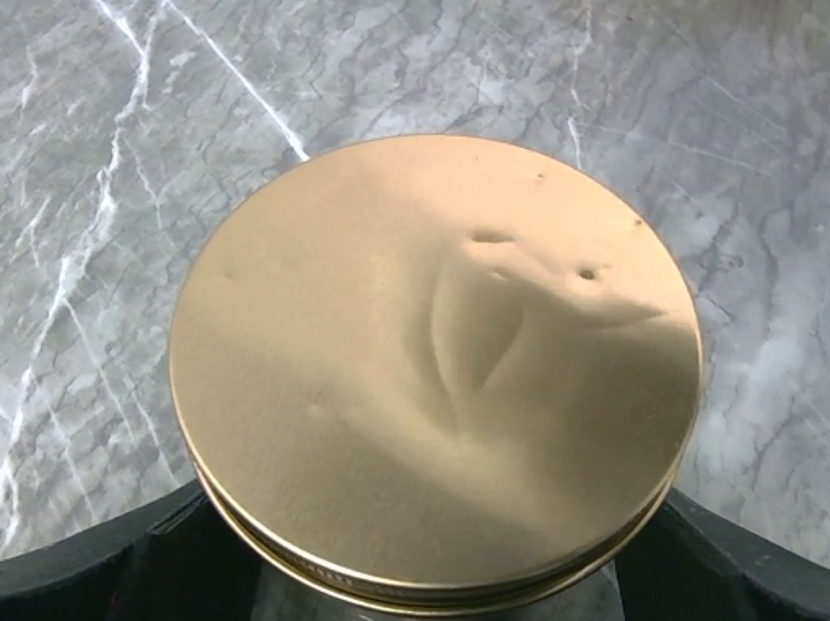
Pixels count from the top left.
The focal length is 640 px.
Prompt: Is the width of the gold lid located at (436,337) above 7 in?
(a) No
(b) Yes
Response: a

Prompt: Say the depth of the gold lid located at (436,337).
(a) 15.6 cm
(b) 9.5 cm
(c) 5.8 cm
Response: b

